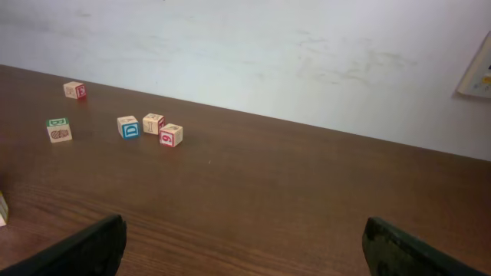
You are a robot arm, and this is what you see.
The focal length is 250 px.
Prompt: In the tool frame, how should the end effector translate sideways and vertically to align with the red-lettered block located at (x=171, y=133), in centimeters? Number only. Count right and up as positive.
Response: -13.1, -10.7

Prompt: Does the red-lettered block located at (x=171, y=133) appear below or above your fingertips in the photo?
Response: above

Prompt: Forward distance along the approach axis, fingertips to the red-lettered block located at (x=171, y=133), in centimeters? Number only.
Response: 33.6

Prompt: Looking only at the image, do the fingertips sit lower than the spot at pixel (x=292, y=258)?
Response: no

